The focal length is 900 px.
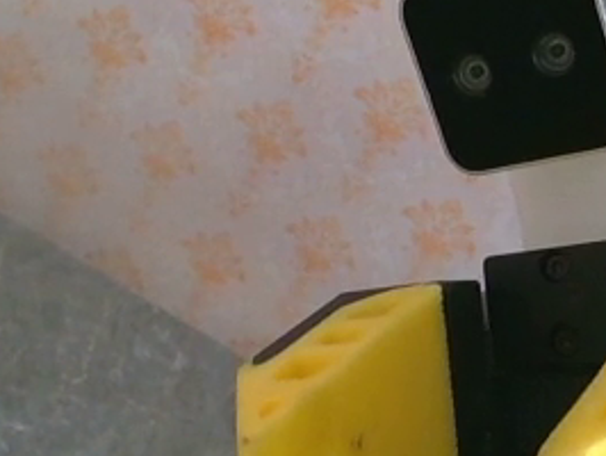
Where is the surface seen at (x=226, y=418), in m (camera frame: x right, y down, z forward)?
(-0.053, 0.135, 0.642)

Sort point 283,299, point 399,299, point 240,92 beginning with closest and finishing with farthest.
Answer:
point 399,299, point 240,92, point 283,299

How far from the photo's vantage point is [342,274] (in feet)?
2.282

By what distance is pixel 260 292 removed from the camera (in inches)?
28.64

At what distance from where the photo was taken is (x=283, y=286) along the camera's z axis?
718 millimetres

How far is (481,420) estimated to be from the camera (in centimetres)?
17.5

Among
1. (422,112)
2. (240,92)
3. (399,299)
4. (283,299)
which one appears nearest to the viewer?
(399,299)

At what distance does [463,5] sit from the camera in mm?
176

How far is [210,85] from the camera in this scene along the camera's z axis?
2.207 feet

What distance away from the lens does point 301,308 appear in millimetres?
722

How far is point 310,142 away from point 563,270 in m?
0.494

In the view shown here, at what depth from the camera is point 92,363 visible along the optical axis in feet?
2.079

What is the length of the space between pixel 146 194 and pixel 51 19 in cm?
15.2

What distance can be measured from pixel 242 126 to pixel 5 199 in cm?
23.8

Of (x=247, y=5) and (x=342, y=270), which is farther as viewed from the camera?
(x=342, y=270)

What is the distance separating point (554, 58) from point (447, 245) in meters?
0.490

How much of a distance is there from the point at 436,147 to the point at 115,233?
286mm

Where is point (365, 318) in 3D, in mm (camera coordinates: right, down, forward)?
(12, 16, 164)

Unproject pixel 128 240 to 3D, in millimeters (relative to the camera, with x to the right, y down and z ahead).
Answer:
(-142, 10, 754)

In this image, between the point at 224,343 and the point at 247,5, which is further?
the point at 224,343

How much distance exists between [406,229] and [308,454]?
21.06 inches

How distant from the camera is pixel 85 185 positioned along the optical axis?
74.7cm
